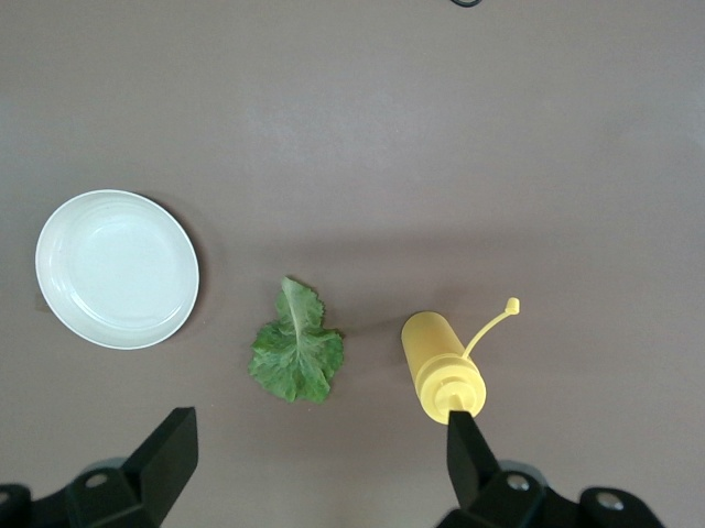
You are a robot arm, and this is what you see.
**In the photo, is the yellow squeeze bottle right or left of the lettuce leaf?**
Right

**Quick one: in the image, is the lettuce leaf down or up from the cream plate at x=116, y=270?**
Down

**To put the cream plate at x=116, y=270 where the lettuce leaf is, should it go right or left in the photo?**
Right

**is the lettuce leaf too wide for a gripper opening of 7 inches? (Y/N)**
N

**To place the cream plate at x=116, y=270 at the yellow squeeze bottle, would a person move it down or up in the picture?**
Down

